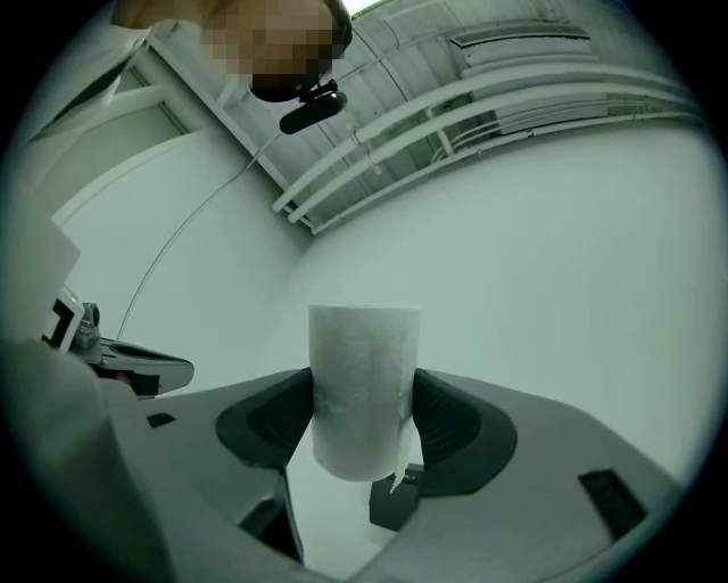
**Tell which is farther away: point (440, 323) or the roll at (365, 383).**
point (440, 323)

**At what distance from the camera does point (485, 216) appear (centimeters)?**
56.3 cm

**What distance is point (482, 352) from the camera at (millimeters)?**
326 mm

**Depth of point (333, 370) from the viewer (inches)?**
3.3 in

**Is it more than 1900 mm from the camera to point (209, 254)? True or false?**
false

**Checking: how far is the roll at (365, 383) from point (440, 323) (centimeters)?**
40.9 cm

